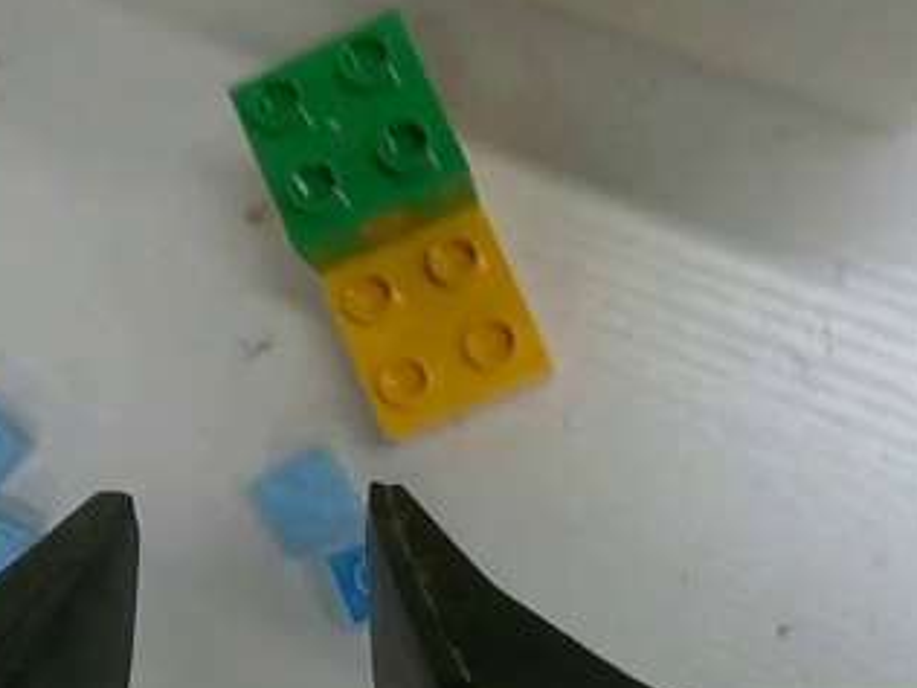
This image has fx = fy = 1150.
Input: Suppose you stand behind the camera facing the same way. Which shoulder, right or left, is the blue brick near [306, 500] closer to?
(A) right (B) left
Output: B
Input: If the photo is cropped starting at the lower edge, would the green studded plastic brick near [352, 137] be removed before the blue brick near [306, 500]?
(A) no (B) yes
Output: A
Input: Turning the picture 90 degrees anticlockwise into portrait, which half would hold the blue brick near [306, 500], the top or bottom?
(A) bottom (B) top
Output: A
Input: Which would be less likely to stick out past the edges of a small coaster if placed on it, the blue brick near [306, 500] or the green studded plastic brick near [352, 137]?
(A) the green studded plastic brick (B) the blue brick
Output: B
